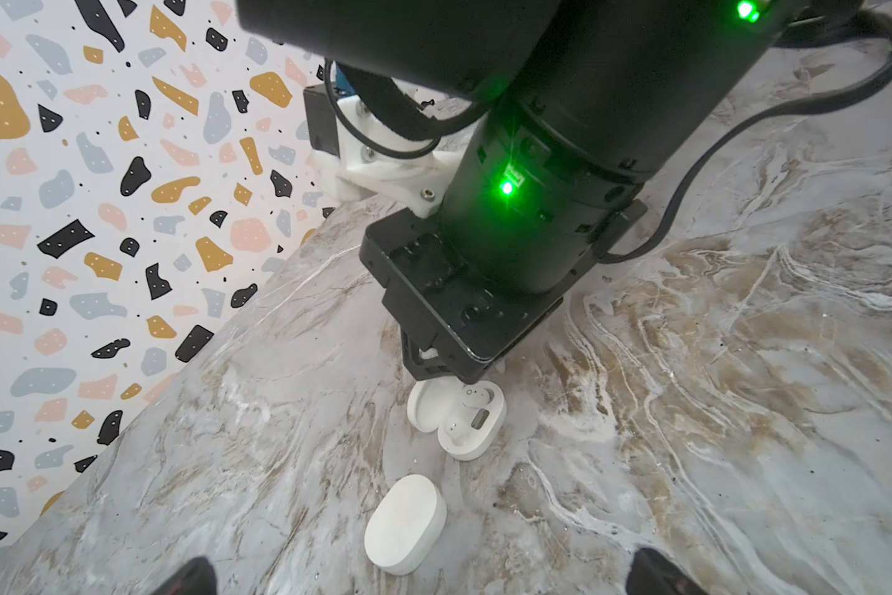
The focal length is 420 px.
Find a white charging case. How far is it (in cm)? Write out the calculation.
Location: (405, 526)
Edges: (378, 506), (434, 542)
Span in the image = sqrt((434 - 378)**2 + (542 - 506)**2) = 67 px
True span ~ 4.4 cm
Depth = focal length * true span / span in the image = 420 * 4.4 / 67 = 27.6 cm
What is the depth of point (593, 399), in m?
0.291
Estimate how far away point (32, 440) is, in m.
0.524
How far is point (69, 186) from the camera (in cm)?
49.9
